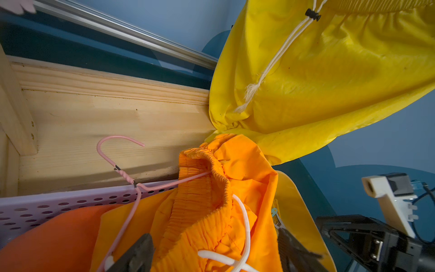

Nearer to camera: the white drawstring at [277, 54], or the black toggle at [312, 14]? black toggle
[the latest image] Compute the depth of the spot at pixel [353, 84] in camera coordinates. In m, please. 0.220
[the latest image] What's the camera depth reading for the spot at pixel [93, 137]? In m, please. 0.264
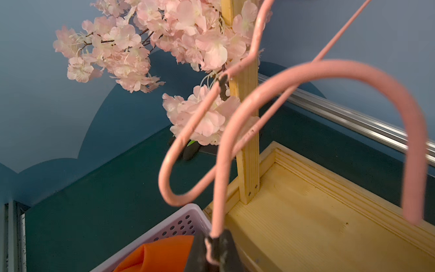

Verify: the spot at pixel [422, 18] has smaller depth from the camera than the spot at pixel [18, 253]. Yes
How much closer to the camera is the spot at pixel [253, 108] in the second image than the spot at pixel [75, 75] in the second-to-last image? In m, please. 0.190
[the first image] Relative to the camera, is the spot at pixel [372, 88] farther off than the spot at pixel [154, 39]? No
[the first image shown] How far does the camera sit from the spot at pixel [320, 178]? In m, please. 0.626
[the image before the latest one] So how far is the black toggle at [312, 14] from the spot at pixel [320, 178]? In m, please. 0.571
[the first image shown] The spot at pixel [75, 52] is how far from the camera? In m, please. 0.343
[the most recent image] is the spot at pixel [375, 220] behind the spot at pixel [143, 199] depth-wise No
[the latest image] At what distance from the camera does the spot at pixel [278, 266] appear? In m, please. 0.387
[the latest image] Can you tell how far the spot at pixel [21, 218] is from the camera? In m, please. 0.531
